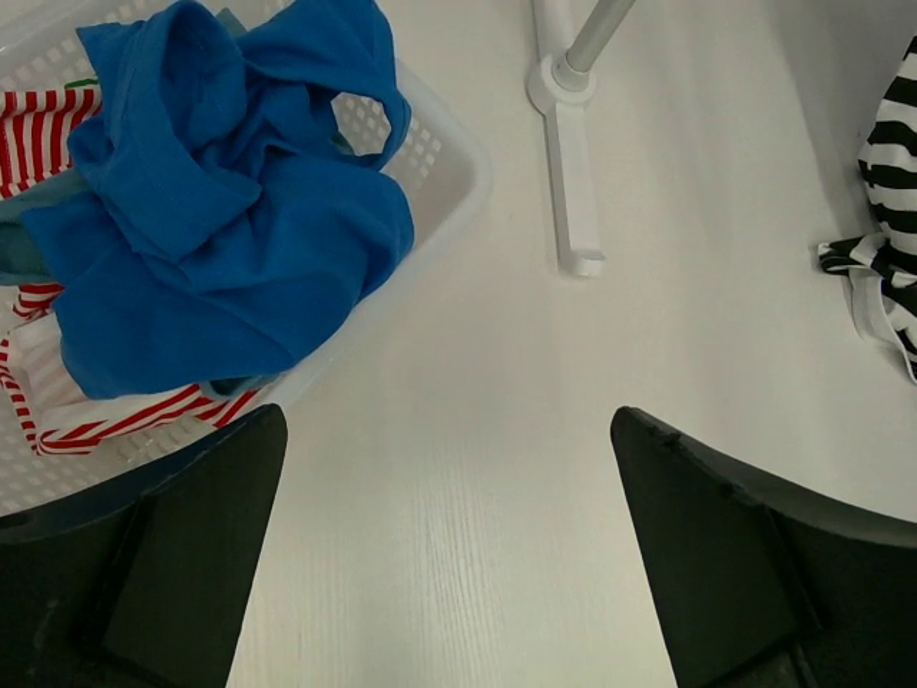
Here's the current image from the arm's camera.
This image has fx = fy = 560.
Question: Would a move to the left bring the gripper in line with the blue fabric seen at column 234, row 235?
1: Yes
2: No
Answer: 1

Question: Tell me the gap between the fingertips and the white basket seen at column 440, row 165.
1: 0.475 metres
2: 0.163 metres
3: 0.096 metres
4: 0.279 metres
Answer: 4

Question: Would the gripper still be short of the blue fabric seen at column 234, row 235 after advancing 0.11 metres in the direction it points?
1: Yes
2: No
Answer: 1

